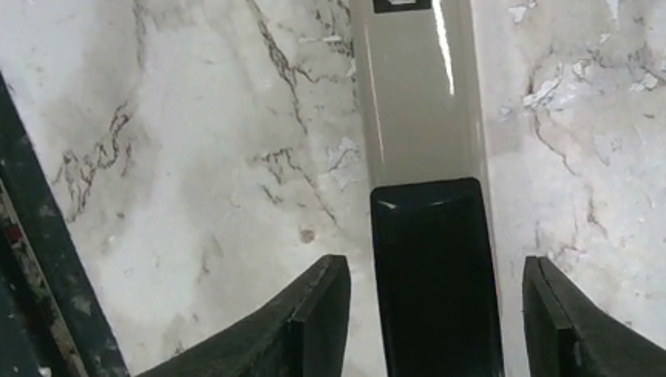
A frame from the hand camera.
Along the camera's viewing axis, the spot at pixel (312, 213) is 21 cm out.
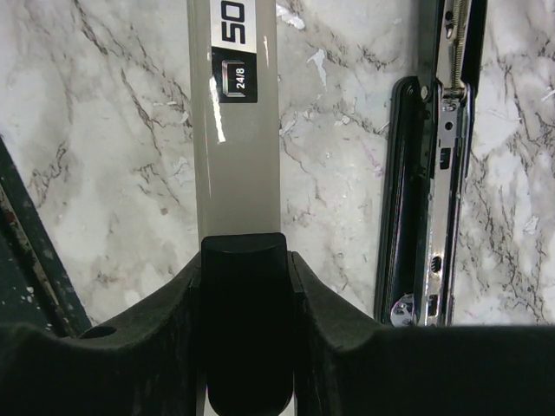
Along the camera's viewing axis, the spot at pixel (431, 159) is 19 cm out.
